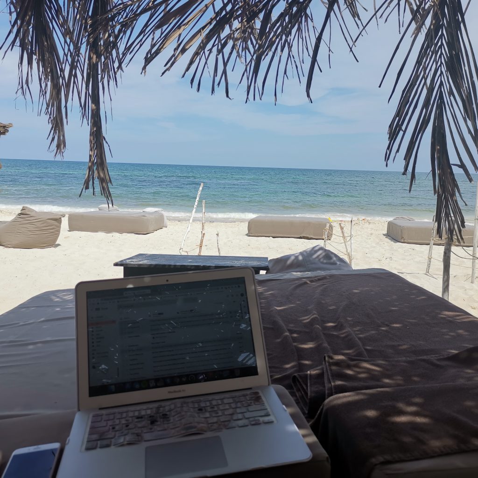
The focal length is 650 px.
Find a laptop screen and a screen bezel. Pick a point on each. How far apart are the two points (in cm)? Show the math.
Laptop screen: pixel (168, 336), depth ≈ 109.2 cm
Screen bezel: pixel (172, 389), depth ≈ 107.9 cm
Gap across the image ≈ 8.6 cm
Depth gap = 109.2 - 107.9 = 1.3 cm
Total distance = √(gap across the image² + depth gap²) = √(8.6² + 1.3²) = 8.7 cm
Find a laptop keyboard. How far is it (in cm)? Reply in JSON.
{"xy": [176, 419], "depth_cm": 102.4}
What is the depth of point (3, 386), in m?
1.322
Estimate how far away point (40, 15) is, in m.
1.359
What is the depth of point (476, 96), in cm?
141.2
